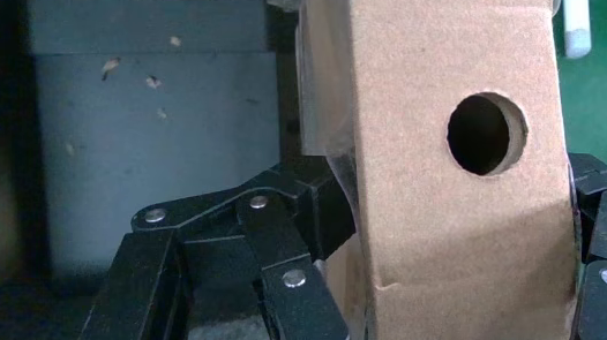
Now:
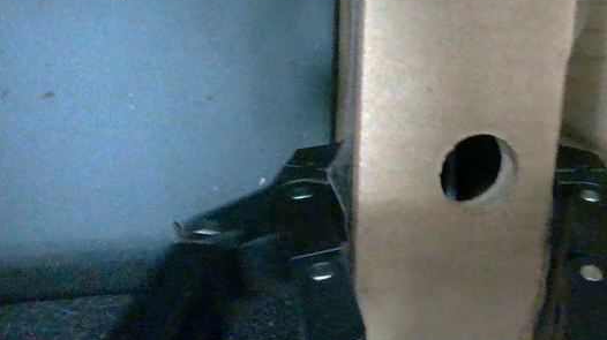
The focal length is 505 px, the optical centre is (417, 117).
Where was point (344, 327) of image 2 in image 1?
on the gripper
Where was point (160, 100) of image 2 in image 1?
[186, 169]
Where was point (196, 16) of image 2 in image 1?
[204, 123]
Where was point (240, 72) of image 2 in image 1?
[228, 149]
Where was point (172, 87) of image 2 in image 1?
[192, 161]
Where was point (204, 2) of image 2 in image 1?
[208, 115]
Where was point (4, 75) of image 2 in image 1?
[106, 162]
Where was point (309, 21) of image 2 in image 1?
[264, 119]
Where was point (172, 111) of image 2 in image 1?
[192, 174]
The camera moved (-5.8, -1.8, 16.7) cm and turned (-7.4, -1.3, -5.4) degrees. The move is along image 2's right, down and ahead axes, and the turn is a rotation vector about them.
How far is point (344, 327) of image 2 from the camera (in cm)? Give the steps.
In image 1: it moves with the camera, so can't triangulate
Depth by eye ≈ 7.9 cm
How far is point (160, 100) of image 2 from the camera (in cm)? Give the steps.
In image 1: (186, 169)
Lens distortion: small
Without the rotation = (186, 169) rotated by (7.4, 1.3, 5.4) degrees = (199, 82)
Parallax in x = 199 - 160 = 39 px
Pixels from centre = 199 - 417 = -218 px
Depth = (focal length * move right - pixels from centre * move ahead) / parallax = (505 * (-5.8) - (-218) * 16.7) / 39 = (-2929 - (-3640.6)) / 39 = 711.6 / 39 = 18.2 cm
